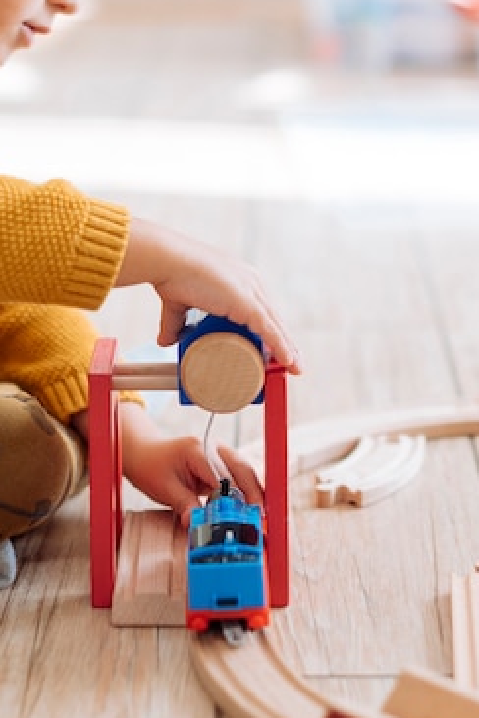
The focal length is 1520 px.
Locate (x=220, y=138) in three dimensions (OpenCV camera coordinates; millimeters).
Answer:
(-25, -294, 2016)

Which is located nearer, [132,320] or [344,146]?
[132,320]

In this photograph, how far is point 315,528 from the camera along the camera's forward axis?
1.02 metres

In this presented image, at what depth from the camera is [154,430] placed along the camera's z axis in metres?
1.06

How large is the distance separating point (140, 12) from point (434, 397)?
1.88 meters

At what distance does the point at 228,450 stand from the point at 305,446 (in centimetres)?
12

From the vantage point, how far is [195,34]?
2.70 metres

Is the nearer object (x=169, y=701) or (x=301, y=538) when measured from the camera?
(x=169, y=701)

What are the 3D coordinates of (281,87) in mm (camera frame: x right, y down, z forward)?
(64, -411, 2289)

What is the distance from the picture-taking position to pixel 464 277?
1.52 metres

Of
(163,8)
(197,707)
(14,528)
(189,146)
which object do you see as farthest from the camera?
(163,8)

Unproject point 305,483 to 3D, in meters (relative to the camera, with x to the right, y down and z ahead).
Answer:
(0.05, 0.09, 1.08)

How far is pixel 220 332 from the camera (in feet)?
2.79

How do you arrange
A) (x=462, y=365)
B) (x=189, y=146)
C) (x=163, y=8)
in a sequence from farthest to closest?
(x=163, y=8), (x=189, y=146), (x=462, y=365)

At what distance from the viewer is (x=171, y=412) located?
1217mm

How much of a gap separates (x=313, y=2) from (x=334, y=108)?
17.0 inches

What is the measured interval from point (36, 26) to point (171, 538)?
13.8 inches

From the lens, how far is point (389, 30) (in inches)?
96.2

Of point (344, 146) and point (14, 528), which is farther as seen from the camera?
point (344, 146)

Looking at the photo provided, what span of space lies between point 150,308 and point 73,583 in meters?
0.51

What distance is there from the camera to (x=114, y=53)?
8.32ft

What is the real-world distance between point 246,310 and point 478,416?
0.37 meters

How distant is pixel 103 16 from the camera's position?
2.89 metres
